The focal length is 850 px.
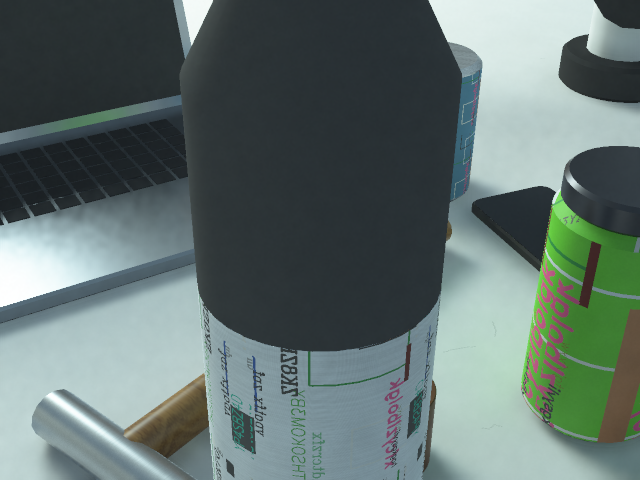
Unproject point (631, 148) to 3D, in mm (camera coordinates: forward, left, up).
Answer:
(425, -155, 46)

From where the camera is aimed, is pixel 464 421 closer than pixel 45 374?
Yes

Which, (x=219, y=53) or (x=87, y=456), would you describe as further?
(x=87, y=456)

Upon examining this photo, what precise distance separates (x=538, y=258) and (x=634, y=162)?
181 millimetres

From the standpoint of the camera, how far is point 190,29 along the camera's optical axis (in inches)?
40.10

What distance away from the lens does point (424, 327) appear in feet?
0.950

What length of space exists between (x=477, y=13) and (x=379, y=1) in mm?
894

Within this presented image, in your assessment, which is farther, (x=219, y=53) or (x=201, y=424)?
(x=201, y=424)

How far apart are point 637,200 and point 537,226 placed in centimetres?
24.2

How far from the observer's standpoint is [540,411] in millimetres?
455

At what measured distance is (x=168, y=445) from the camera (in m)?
0.425

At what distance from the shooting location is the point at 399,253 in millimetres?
261

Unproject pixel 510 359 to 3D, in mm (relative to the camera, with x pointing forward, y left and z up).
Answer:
(508, -113, -71)

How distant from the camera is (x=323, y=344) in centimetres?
27.0

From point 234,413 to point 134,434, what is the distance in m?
0.137

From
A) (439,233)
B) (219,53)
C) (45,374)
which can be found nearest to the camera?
(219,53)

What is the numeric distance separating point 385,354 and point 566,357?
18.0 centimetres

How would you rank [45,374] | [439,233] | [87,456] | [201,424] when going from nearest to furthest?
1. [439,233]
2. [87,456]
3. [201,424]
4. [45,374]

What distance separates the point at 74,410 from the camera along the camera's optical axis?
43.1 cm

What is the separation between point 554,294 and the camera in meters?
0.420

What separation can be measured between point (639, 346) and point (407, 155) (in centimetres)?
22.2

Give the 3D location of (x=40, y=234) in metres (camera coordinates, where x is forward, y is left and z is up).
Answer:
(0.601, 0.197, 0.004)

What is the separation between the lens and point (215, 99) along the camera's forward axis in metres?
0.240
